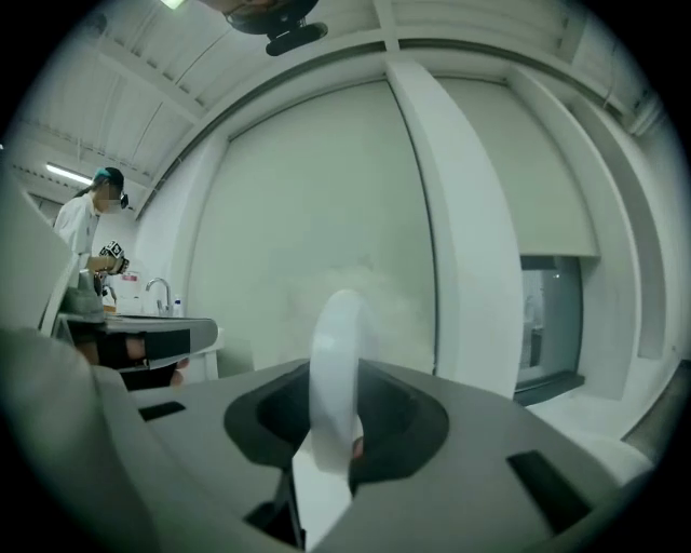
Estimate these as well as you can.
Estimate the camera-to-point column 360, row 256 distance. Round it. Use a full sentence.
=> In camera coordinates, point column 360, row 256 has a depth of 69 cm.
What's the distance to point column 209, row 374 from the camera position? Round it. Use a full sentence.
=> The estimated depth of point column 209, row 374 from the camera is 55 cm.
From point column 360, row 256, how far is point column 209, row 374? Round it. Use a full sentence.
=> The actual distance between point column 360, row 256 and point column 209, row 374 is close to 87 cm.
